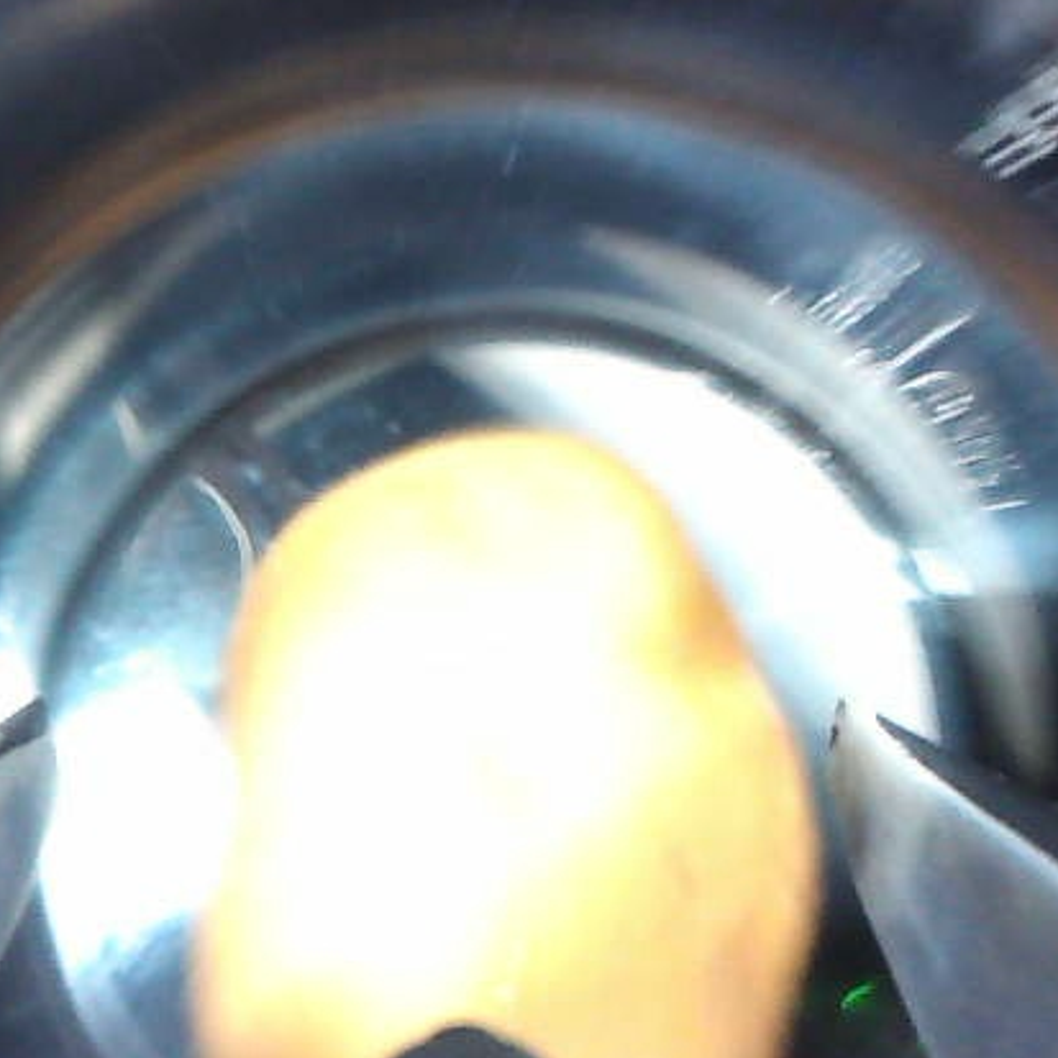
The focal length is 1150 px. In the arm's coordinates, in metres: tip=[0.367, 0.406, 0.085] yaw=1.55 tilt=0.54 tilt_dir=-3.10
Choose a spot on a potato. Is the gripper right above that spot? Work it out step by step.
Potato: pixel (500, 764)
Going straight down, the gripper lands at: (444, 729)
Error right in the picture ≈ 0.005 m
Error up in the picture ≈ -0.002 m
Picture right, in the arm's axes = (cos(yaw), sin(yaw)) = (cos(1.55), sin(1.55)) = (0.021, 1.000)
Picture up, in the arm's axes = (-sin(yaw), cos(yaw)) = (-1.000, 0.021)
Move = error right · picture right + error up · picture up = 0.005 · (0.021, 1.000) + (-0.002) · (-1.000, 0.021) = (0.002, 0.005) m
Goal = tip + move = (0.367, 0.406) + (0.002, 0.005) = (0.369, 0.411) m
Distance to move = √(0.002² + 0.005²) = 0.005 m
Lined up (within 0.02 m)? 0.005 < 0.02, so yes
